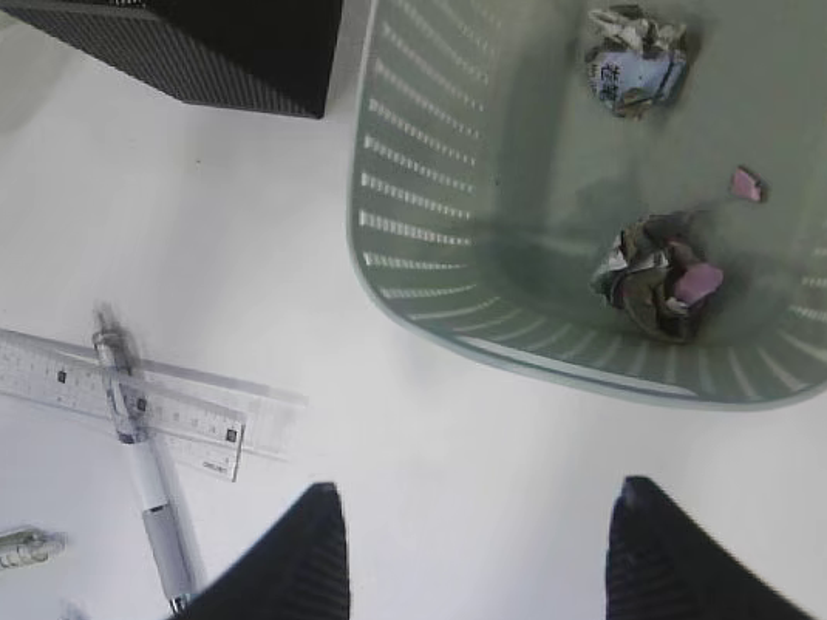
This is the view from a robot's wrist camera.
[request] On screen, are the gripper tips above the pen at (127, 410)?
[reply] No.
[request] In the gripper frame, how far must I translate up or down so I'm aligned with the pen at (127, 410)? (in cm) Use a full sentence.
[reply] The up/down offset of the pen at (127, 410) from the tool axis, in the end effector's frame, is 9.6 centimetres down.
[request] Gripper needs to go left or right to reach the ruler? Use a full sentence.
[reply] For alignment with the ruler, the direction of travel is left.
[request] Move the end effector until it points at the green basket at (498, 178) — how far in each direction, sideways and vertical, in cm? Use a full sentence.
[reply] Lining the jaws up with the green basket requires a translation of 1.5 centimetres right and 0.8 centimetres up.
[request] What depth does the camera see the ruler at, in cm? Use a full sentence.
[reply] The ruler appears at a camera distance of 34.1 centimetres.
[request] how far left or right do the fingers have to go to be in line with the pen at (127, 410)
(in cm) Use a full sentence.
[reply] The lateral shift required before the jaws line up with the pen at (127, 410) is 15.1 centimetres left.
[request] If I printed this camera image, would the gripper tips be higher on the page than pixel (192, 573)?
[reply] Yes.
